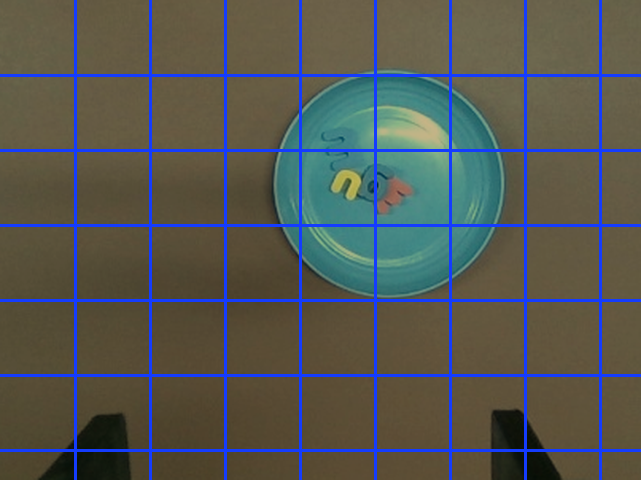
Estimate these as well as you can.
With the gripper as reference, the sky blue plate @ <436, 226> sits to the right.
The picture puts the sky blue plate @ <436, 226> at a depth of five hundred fifty millimetres.
